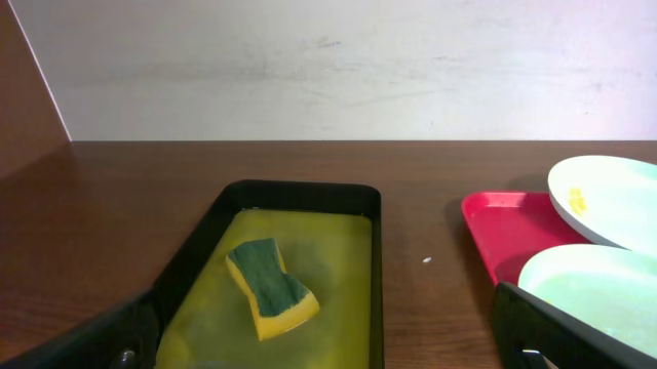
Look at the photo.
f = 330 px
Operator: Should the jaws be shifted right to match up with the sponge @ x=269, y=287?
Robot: No.
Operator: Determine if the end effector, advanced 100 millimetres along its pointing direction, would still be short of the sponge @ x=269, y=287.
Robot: Yes.
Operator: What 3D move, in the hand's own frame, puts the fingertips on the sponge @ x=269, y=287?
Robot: 50 millimetres left, 129 millimetres down, 144 millimetres forward.
